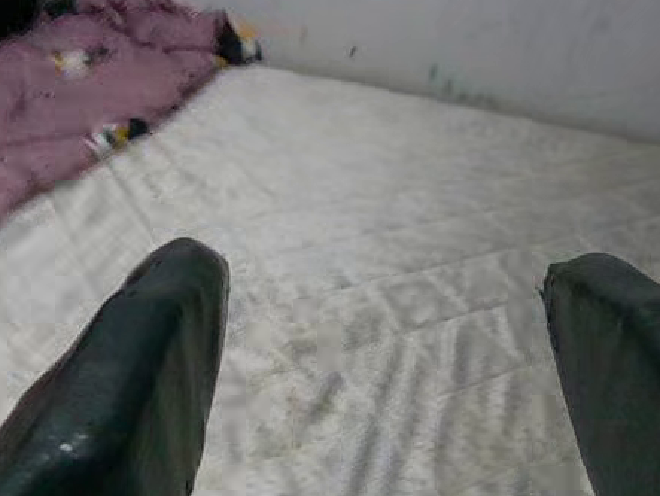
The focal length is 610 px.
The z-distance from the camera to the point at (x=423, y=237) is 82.5 cm.
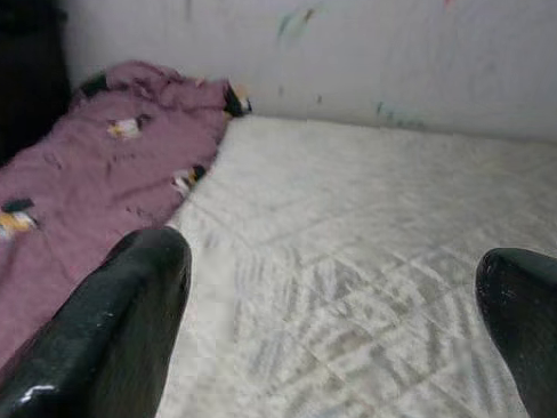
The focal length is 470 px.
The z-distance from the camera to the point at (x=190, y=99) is 133.1 cm.
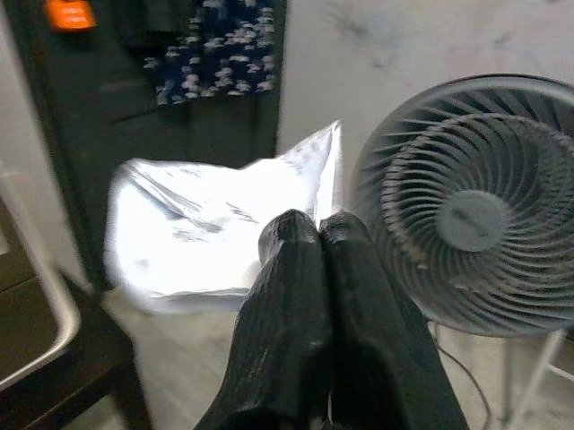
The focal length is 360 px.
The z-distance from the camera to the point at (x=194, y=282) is 11.9 cm.
